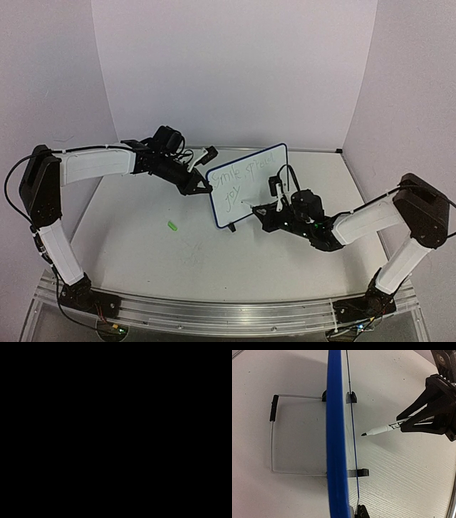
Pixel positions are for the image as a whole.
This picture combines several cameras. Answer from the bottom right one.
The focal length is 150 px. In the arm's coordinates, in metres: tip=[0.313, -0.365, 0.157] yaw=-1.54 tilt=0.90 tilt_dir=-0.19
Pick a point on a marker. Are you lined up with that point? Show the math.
Marker: at (382, 428)
Going straight down, the gripper lands at: (331, 502)
Offset right in the image ≈ 0.052 m
Offset up in the image ≈ 0.097 m
Image right, in the arm's axes = (cos(yaw), sin(yaw)) = (cos(-1.54), sin(-1.54)) = (0.031, -1.000)
Image up, in the arm's axes = (-sin(yaw), cos(yaw)) = (1.000, 0.031)
Move = offset right * image right + offset up * image up = 0.052 * (0.031, -1.000) + 0.097 * (1.000, 0.031) = (0.099, -0.049) m
Target = tip + move = (0.313, -0.365) + (0.099, -0.049) = (0.412, -0.414) m
Distance to move = sqrt(0.099^2 + (-0.049)^2) = 0.110 m
Lined up (within 0.02 m)? 0.110 >= 0.02, so no
